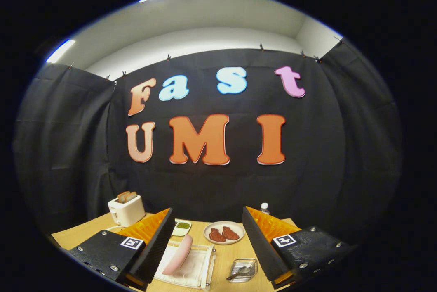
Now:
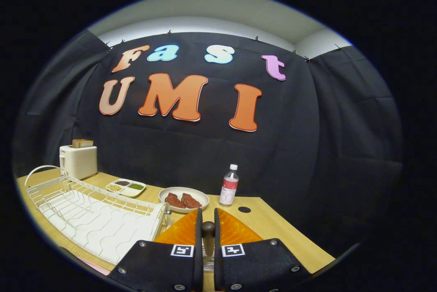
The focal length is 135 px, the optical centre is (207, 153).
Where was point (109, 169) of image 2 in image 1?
[155, 209]
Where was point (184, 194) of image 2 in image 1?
[224, 228]
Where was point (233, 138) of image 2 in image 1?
[262, 173]
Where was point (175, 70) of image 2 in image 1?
[192, 109]
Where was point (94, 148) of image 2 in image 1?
[139, 197]
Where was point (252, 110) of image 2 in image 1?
[278, 141]
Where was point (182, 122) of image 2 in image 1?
[213, 166]
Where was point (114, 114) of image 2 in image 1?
[147, 162]
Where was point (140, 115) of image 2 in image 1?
[172, 163]
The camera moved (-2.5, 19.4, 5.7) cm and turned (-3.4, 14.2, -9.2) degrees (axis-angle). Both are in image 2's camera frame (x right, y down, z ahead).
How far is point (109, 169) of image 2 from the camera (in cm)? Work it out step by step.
Match in image 1: (155, 209)
Lens distortion: too large to triangulate
Depth by eye ≈ 64.2 cm
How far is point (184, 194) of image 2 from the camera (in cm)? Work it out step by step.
Match in image 1: (224, 228)
Lens distortion: too large to triangulate
Depth by eye ≈ 52.0 cm
